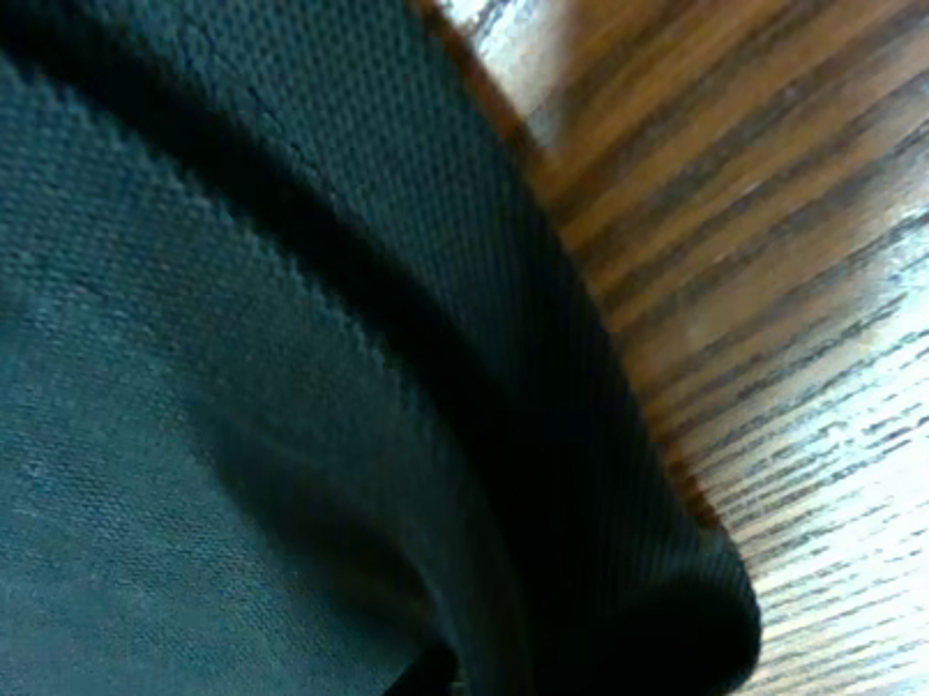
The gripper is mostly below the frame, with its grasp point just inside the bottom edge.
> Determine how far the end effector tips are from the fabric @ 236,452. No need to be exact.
~2in
